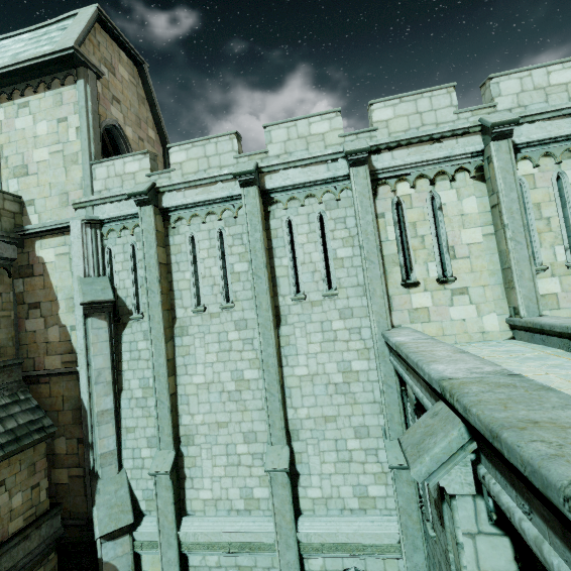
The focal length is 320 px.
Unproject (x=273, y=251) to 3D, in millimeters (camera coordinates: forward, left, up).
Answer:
(9883, 361, 1045)

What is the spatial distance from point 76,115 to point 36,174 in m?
2.49

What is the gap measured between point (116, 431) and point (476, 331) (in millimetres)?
10980

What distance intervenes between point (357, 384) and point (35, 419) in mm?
10016

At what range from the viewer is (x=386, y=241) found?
368 inches

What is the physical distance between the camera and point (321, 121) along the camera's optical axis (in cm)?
957

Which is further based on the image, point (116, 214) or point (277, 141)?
point (116, 214)

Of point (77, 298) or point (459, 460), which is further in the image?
point (77, 298)

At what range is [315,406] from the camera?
9289mm

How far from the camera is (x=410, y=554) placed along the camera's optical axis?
814 centimetres

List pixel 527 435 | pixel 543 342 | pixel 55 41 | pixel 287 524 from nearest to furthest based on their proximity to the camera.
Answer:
pixel 527 435 → pixel 543 342 → pixel 287 524 → pixel 55 41

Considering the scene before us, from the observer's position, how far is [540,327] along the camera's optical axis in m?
7.17

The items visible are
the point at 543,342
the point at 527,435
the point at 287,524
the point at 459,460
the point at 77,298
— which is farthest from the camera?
the point at 77,298

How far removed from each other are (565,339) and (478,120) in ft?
19.5

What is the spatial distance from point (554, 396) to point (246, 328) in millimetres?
8015

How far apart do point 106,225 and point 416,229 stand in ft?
32.7

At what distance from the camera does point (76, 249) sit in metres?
10.5

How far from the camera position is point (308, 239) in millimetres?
9733

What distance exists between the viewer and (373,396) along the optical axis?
904 centimetres

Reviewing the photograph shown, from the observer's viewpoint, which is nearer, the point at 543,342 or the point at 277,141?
the point at 543,342

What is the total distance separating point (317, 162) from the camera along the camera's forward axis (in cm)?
954

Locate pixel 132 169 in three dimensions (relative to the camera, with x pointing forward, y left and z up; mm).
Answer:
(10616, 5087, 3849)

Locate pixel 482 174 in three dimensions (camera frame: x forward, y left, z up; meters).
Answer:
(8.97, -5.49, 3.12)
